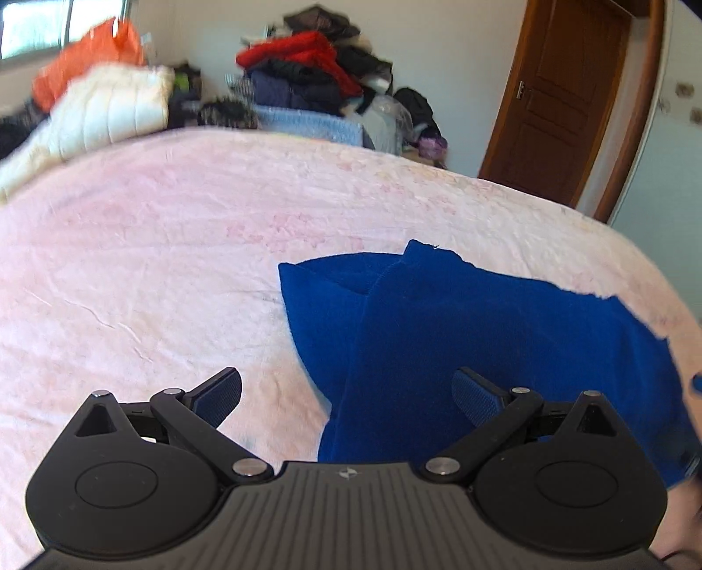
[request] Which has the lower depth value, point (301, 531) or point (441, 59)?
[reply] Point (301, 531).
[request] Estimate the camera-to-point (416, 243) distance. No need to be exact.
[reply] 341 millimetres.
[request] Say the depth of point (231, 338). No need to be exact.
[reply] 218 millimetres.
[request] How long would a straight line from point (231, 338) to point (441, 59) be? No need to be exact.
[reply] 2394 millimetres.
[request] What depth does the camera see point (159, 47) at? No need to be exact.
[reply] 1745 millimetres.
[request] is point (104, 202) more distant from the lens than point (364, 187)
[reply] No.
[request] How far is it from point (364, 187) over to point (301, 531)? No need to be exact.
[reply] 478 millimetres.
